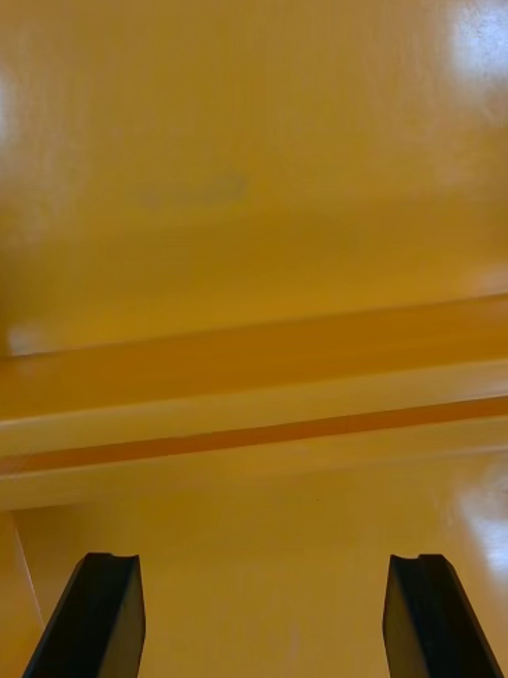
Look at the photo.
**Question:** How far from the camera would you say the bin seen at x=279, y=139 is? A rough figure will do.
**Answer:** 231 mm

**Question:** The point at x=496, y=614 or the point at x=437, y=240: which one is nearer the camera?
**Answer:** the point at x=437, y=240

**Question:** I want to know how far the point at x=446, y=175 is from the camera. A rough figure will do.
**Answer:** 234 mm

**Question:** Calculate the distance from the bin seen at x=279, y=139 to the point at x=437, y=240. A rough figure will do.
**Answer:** 84 mm

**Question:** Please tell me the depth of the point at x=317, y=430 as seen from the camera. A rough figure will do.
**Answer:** 206 mm

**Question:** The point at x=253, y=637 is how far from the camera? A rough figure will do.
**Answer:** 314 mm

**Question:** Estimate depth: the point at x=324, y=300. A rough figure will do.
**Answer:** 253 mm

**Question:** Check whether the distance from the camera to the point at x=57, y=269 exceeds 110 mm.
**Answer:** yep

